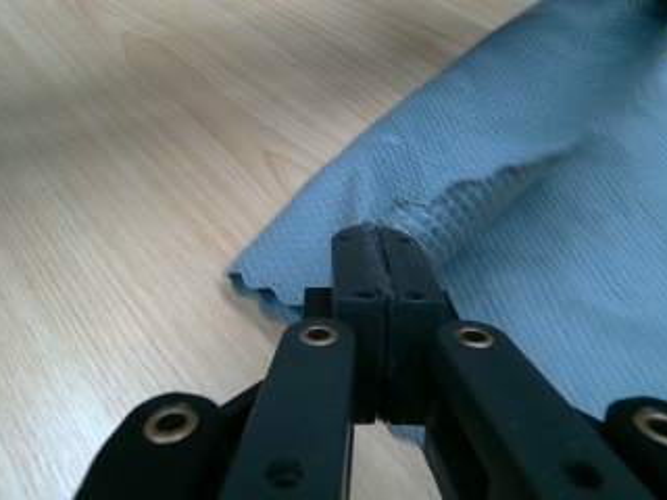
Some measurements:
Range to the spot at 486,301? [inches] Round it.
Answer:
The depth is 6 in.
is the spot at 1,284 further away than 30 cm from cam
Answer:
No
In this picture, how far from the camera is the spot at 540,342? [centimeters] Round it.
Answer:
14 cm or so.
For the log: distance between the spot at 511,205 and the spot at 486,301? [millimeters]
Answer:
46 mm or so.
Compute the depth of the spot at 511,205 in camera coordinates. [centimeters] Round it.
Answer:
Approximately 17 cm.
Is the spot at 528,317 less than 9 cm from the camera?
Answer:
No
